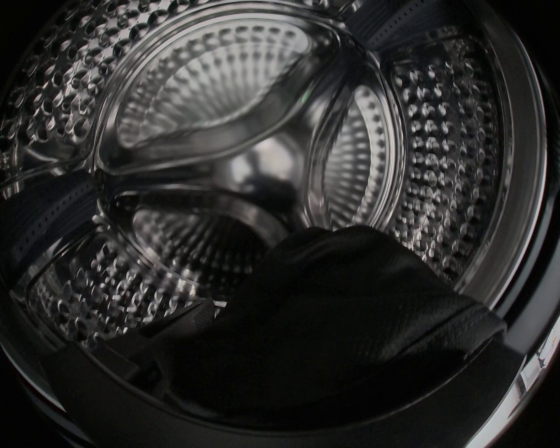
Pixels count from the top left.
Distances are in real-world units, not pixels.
Prompt: How far would I have to move to get from the spot at pixel column 182, row 164 to the spot at pixel column 254, row 153 in a straight line?
Response: Around 8.1 cm.

Prompt: What's the additional depth of the spot at pixel column 313, row 181 compared with the spot at pixel column 264, row 92?
Response: Around 5.2 cm.

Prompt: Tell me which of the spot at pixel column 188, row 152 and the spot at pixel column 306, row 216 is more distant from the lens.
Response: The spot at pixel column 306, row 216.

Prompt: Need the camera-distance difference: the spot at pixel column 142, row 243 minus the spot at pixel column 182, row 164.
Response: Around 2.7 cm.

Prompt: From this vantage point, how far off is the spot at pixel column 254, row 153?
Response: Around 15.1 cm.

